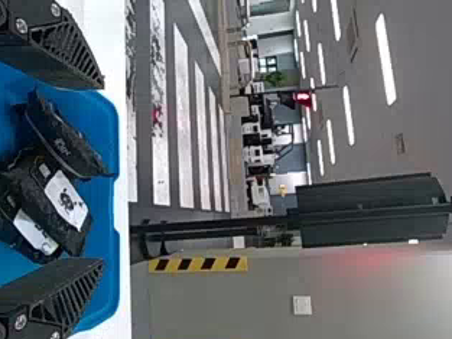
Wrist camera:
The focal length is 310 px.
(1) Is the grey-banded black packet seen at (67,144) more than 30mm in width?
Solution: yes
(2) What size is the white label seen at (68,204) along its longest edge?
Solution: roughly 66mm
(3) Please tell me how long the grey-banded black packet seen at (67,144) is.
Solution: roughly 118mm
